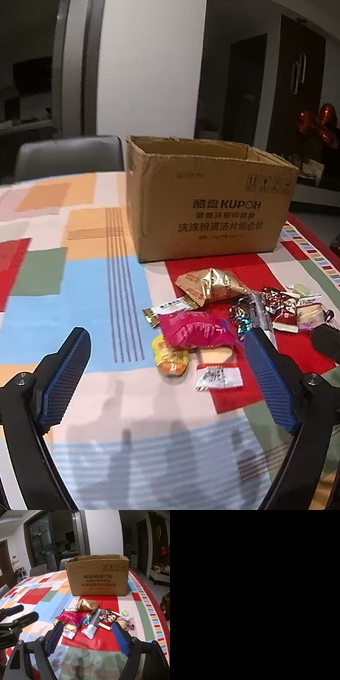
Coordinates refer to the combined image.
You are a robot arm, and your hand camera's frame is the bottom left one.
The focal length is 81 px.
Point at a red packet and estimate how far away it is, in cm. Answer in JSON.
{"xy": [111, 617], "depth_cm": 21.6}
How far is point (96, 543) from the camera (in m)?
1.135
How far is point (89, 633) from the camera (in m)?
0.196
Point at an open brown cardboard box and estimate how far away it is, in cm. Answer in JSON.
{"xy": [98, 578], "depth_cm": 28.3}
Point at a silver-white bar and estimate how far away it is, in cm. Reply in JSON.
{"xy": [93, 625], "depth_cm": 21.0}
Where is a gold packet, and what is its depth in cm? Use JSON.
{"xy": [87, 604], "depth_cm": 24.9}
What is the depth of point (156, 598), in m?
1.282
